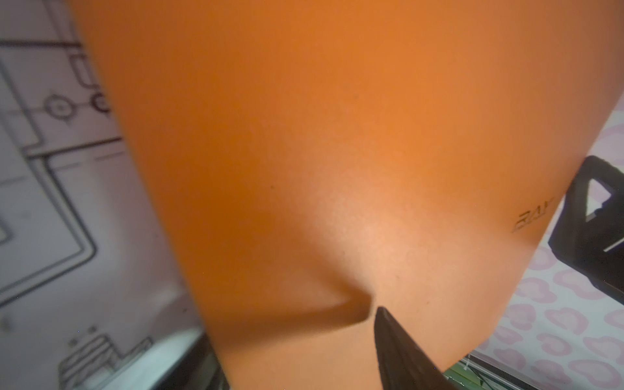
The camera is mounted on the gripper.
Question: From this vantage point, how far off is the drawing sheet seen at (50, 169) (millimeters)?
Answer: 41

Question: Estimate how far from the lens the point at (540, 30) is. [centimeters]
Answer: 8

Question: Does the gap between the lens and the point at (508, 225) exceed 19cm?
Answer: no

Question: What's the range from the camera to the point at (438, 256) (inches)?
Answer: 4

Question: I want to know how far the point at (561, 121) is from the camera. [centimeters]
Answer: 10

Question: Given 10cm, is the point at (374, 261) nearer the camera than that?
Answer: yes

